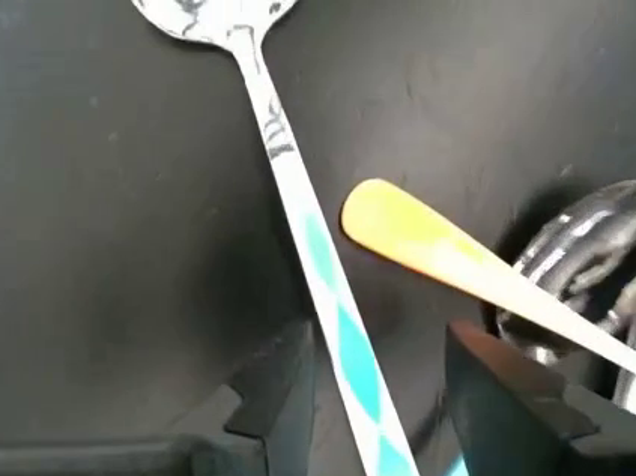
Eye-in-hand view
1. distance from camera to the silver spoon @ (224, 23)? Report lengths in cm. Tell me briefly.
Maybe 10.7cm.
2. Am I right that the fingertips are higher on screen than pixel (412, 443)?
Yep.
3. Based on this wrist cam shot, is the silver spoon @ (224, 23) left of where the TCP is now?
yep
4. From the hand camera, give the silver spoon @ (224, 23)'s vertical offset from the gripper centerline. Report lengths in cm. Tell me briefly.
A correction of 6.8cm up.
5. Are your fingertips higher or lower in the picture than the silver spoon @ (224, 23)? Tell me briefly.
In the picture, the fingertips appear lower than the silver spoon @ (224, 23).
